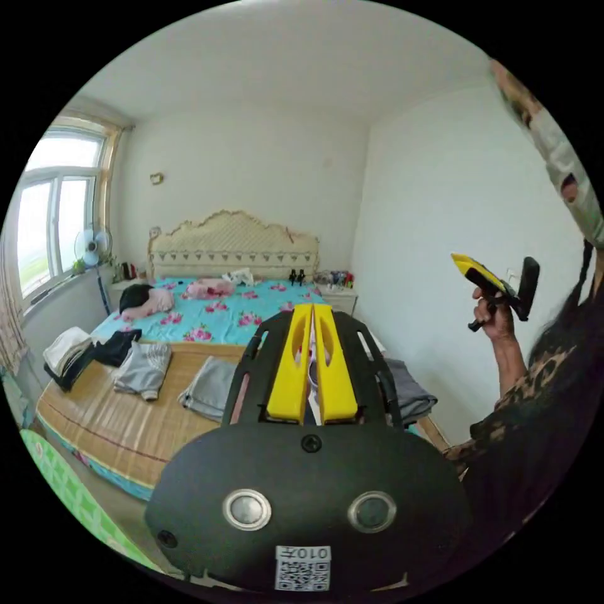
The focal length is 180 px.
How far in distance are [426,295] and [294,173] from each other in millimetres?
2197

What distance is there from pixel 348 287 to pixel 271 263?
1.185m

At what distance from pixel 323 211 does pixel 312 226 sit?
26.8cm

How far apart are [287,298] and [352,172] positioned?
2.042m

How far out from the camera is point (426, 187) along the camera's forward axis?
1.162 m

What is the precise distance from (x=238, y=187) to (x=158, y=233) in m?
1.417

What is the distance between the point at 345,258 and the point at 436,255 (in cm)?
149.2

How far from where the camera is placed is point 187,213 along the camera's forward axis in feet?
6.640

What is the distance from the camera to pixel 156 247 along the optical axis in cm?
205.7

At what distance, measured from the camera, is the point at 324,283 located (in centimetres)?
262.9

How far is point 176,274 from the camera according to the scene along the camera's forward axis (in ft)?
7.346

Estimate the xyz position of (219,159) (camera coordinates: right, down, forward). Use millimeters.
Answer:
(-1179, -2080, 1788)

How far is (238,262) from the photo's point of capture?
7.644ft

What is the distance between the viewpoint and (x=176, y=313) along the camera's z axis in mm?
1502

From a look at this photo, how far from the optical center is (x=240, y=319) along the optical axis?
60.22 inches

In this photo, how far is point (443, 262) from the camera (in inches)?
44.93

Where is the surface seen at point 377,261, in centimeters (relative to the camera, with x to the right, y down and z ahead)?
(91.6, -57.6, 204.5)

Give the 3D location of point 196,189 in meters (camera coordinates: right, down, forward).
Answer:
(-1.522, -1.684, 1.916)
